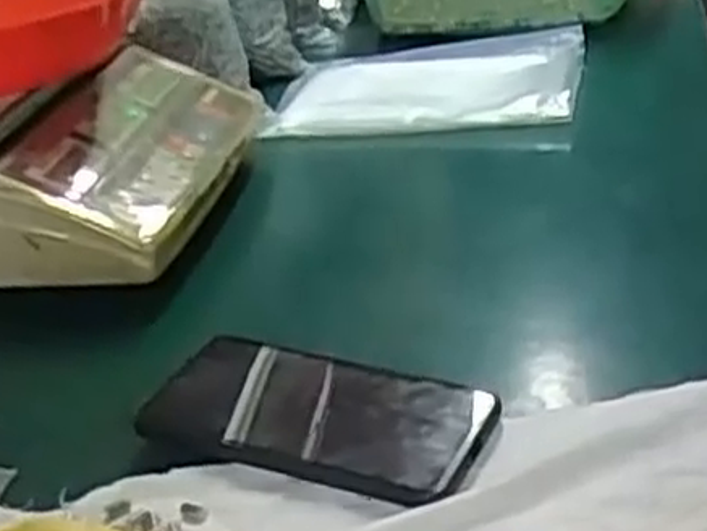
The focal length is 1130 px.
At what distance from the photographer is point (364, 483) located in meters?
0.494

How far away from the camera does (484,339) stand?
610mm

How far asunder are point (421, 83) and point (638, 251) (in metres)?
0.348

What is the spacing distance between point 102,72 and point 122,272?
19.3 cm

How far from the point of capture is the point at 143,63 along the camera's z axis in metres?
0.853

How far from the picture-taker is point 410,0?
3.586 ft

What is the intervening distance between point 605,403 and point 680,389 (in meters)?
0.037

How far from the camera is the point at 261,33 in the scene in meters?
1.019

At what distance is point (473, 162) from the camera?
0.835m

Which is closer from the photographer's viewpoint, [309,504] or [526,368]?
[309,504]

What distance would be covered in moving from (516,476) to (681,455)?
75 mm

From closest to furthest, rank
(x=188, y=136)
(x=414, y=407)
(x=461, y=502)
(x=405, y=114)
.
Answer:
(x=461, y=502)
(x=414, y=407)
(x=188, y=136)
(x=405, y=114)

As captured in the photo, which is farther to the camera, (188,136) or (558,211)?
(188,136)

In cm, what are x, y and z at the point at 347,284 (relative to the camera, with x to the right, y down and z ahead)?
(-0.4, 1.2, 73.8)

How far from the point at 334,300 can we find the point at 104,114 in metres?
0.203

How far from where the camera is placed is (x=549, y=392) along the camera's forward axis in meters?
0.546

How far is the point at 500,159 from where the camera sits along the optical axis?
837 millimetres

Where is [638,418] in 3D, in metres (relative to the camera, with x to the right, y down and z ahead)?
(0.132, 0.071, 0.513)

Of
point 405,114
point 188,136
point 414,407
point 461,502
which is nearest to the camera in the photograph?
point 461,502

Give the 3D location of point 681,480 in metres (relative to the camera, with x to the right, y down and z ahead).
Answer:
(0.141, 0.092, 0.476)

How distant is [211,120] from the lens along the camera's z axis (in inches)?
32.26

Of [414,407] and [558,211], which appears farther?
[558,211]

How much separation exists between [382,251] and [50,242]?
213 mm
